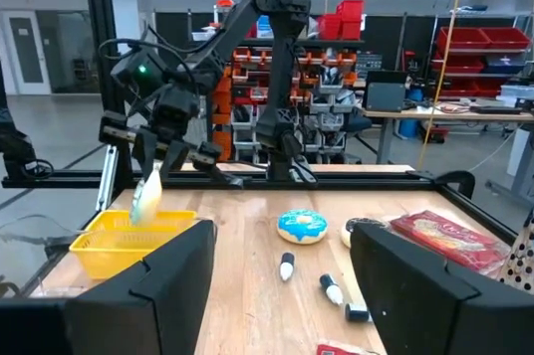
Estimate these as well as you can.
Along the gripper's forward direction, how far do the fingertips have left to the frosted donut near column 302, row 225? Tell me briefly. 14.7 inches in the pointing direction.
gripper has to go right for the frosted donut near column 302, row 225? yes
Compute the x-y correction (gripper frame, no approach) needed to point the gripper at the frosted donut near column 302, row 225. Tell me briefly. It's 3.0 inches to the right and 8.1 inches down.
